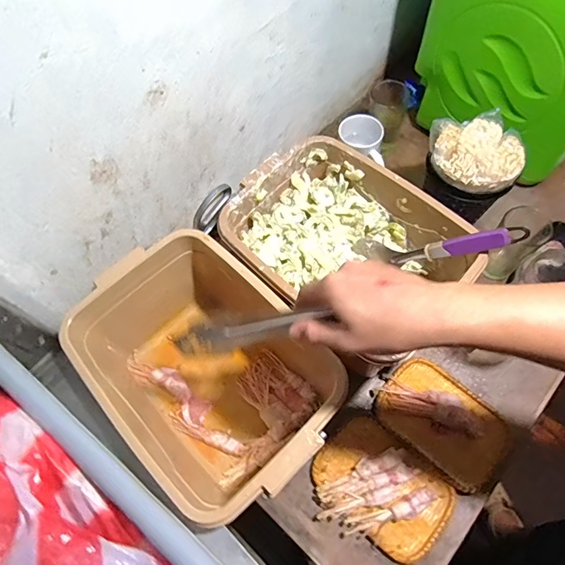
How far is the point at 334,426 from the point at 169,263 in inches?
13.89

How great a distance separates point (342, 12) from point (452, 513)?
2.651 ft

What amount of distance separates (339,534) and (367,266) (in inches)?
16.79

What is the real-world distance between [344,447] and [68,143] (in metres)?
0.546

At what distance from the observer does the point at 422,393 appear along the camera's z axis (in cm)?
62.6

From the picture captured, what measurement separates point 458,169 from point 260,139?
342 mm

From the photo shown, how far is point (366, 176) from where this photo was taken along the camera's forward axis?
63.2cm

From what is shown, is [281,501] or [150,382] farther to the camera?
[150,382]

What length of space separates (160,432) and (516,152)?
688mm

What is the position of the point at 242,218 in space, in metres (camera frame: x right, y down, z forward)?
(-0.061, -0.098, 0.624)

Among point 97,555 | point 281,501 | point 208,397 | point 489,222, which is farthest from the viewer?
point 489,222

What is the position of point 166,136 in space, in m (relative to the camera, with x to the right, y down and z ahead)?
(-0.161, -0.201, 0.563)

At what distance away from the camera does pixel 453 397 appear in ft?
2.023

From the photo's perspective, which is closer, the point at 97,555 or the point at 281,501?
the point at 97,555

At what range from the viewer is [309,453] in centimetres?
44.9

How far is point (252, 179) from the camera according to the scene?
61.0cm

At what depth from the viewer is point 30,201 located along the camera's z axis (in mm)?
475

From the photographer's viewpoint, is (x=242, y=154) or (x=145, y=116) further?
(x=242, y=154)

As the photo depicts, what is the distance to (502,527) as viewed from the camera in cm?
110.2

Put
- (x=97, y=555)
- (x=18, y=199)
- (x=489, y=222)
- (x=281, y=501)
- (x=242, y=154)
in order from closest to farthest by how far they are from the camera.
(x=97, y=555)
(x=18, y=199)
(x=281, y=501)
(x=242, y=154)
(x=489, y=222)

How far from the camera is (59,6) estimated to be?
1.231 ft

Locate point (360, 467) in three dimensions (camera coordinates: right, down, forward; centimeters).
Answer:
(11.2, 26.4, 58.3)

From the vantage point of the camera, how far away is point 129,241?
632mm
